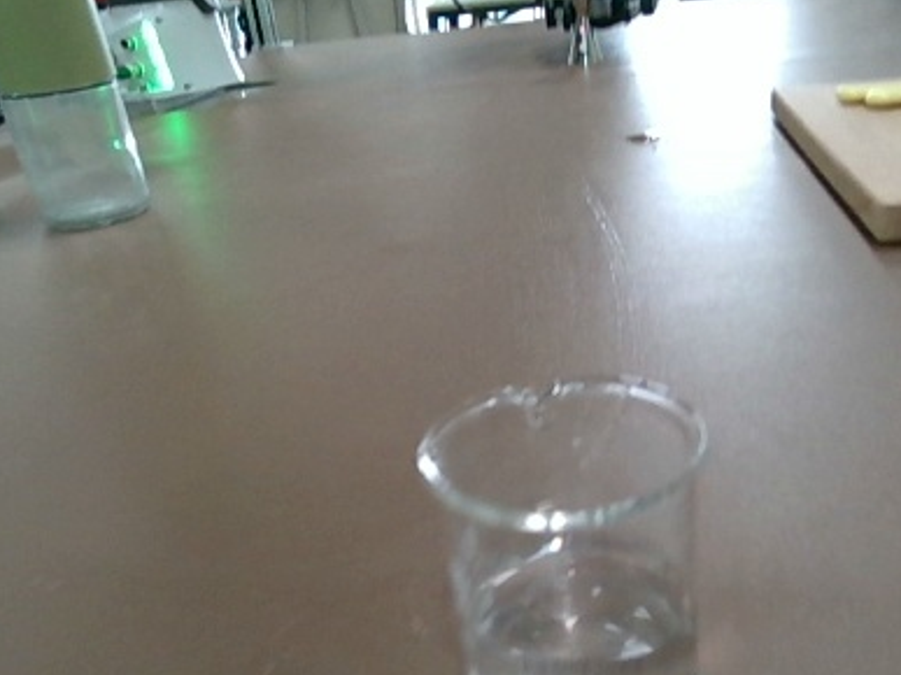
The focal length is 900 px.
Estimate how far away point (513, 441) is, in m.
0.27
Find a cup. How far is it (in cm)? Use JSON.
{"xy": [562, 482], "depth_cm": 25.2}
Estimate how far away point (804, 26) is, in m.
1.12
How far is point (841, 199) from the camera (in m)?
0.46
